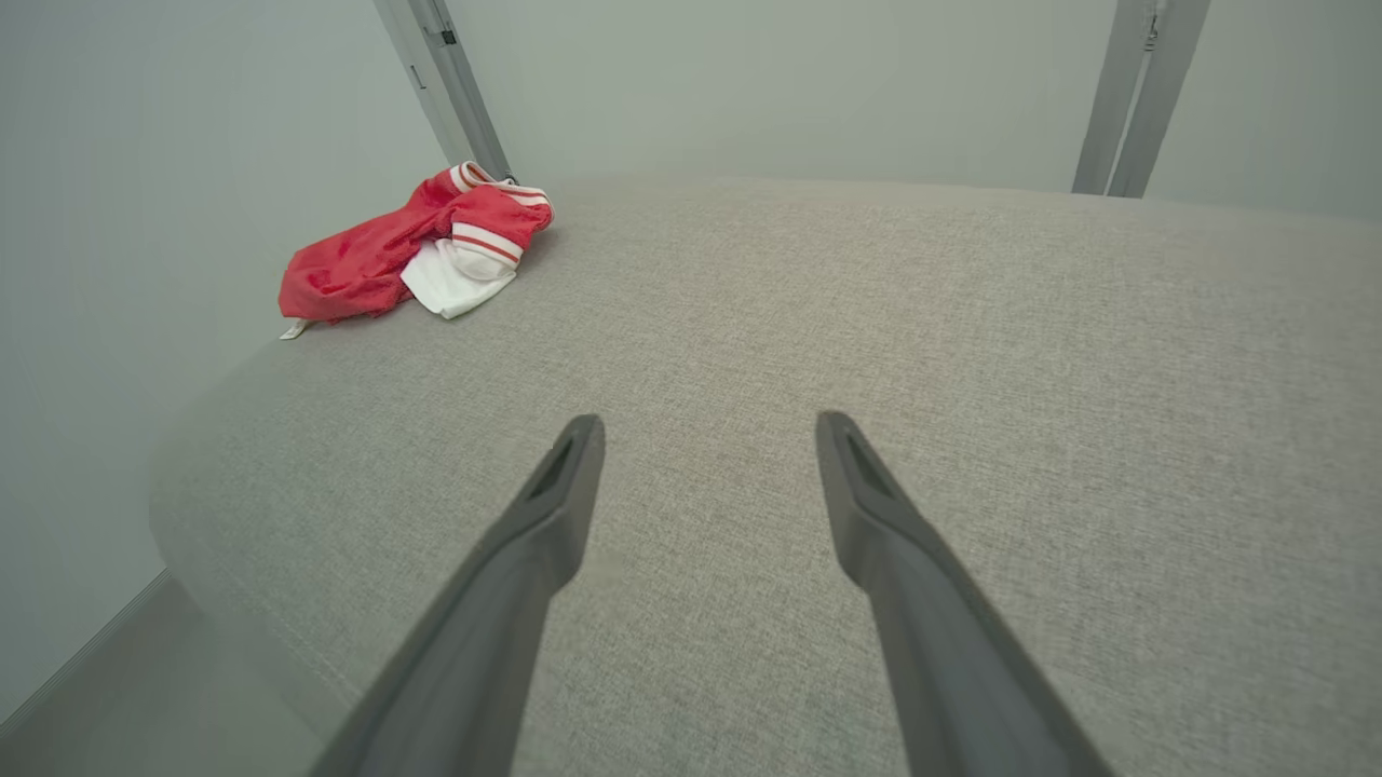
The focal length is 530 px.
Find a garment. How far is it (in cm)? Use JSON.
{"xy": [472, 214], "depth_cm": 38.8}
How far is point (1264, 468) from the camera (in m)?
0.185
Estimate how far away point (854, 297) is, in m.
0.304
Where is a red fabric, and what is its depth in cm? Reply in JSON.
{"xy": [342, 282], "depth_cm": 43.1}
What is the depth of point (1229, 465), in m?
0.188
